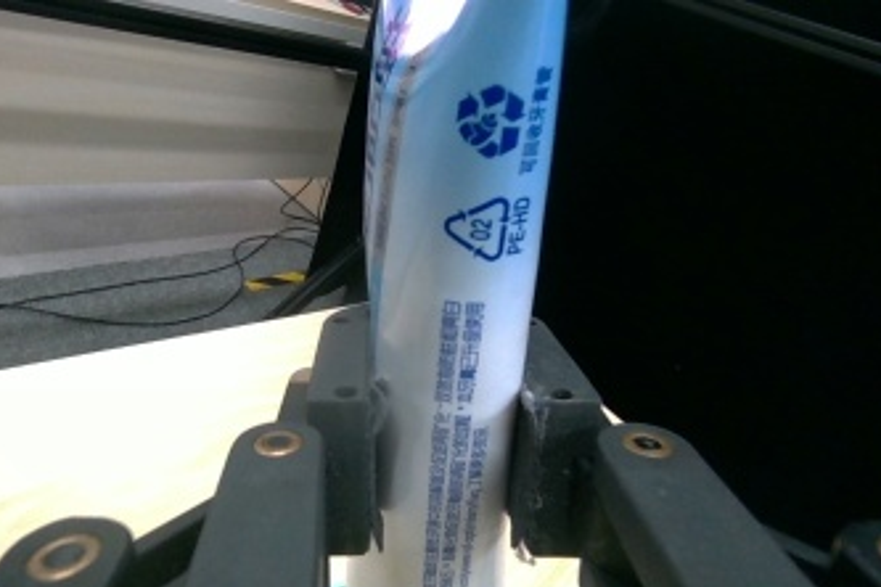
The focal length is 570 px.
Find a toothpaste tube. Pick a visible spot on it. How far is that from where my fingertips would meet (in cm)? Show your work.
Where the fingertips would meet: at (428, 350), depth ≈ 11.2 cm
Toothpaste tube: at (466, 64), depth ≈ 6.6 cm
Forward = object depth - fingertip depth = 6.6 - 11.2 = -4.6 cm
Right of the fingertips ≈ 0.0 cm
Down from the fingertips ≈ -3.6 cm
Distance = √(forward² + right² + down²) = √((-4.6)² + 0.0² + (-3.6)²) = 5.8 cm
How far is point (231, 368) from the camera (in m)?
0.419
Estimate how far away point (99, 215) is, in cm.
180.6
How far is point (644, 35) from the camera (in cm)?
102.1
